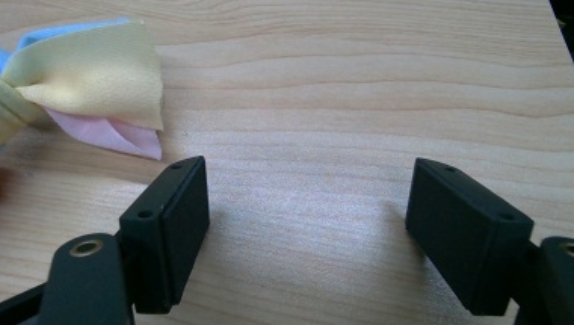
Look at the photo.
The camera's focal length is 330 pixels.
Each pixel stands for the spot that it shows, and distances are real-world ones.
direct distance pixel (224, 102)–pixel (219, 76) = 14mm.
more distant: pixel (431, 52) or pixel (405, 306) = Pixel (431, 52).
farther from camera (pixel (219, 76) vs pixel (26, 79)) = Pixel (219, 76).
range pixel (230, 144) to pixel (26, 79) = 63mm.
sensor-to-pixel (573, 197) distance = 110mm.
pixel (230, 144) depth (from camera) = 119mm.
